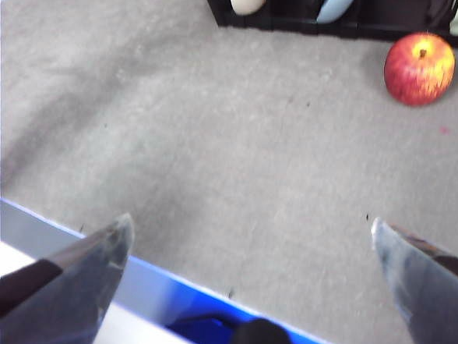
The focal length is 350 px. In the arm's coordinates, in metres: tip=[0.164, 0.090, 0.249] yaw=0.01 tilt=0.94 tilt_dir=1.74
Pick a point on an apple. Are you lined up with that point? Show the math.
Apple: at (419, 65)
Going straight down, the gripper lands at: (306, 317)
Error right in the image ≈ 0.136 m
Error up in the image ≈ 0.225 m
Image right, in the arm's axes = (cos(yaw), sin(yaw)) = (cos(0.01), sin(0.01)) = (1.000, 0.010)
Image up, in the arm's axes = (-sin(yaw), cos(yaw)) = (-0.010, 1.000)
Move = error right * image right + error up * image up = 0.136 * (1.000, 0.010) + 0.225 * (-0.010, 1.000) = (0.134, 0.226) m
Target = tip + move = (0.164, 0.090) + (0.134, 0.226) = (0.298, 0.316) m
Distance to move = sqrt(0.134^2 + 0.226^2) = 0.263 m
Lined up (within 0.02 m)? 0.263 >= 0.02, so no
